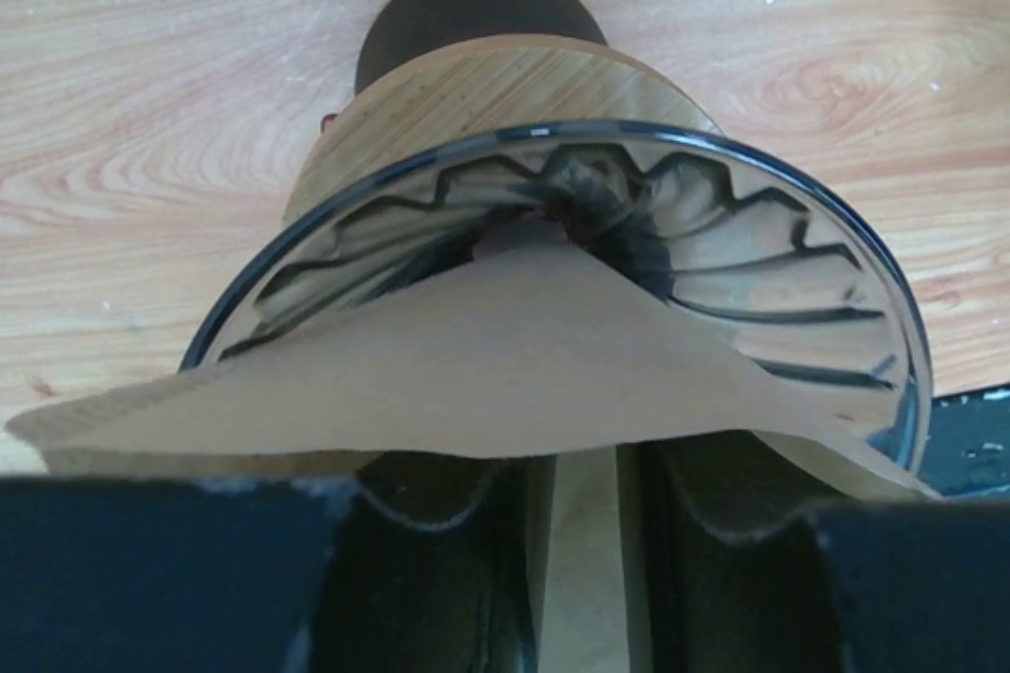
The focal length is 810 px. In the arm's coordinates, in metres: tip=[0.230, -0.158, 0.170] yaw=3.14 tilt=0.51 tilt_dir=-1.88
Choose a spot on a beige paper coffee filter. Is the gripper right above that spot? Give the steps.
Beige paper coffee filter: pixel (615, 381)
Spot straight below the gripper: (513, 102)
Error right in the picture ≈ -0.005 m, ignoring height (the point only appears right of the landing spot because of the viewpoint)
Error up in the picture ≈ 0.021 m, ignoring height (the point only appears below the landing spot because of the viewpoint)
Picture right, in the arm's axes = (cos(yaw), sin(yaw)) = (cos(3.14), sin(3.14)) = (-1.000, 0.002)
Picture up, in the arm's axes = (-sin(yaw), cos(yaw)) = (-0.002, -1.000)
Move = error right × picture right + error up × picture up = -0.005 × (-1.000, 0.002) + 0.021 × (-0.002, -1.000) = (0.005, -0.021) m
Target = tip + move = (0.230, -0.158) + (0.005, -0.021) = (0.235, -0.179) m
Distance to move = √(0.005² + (-0.021)²) = 0.022 m
Lined up (within 0.02 m)? 0.022 ≥ 0.02, so no
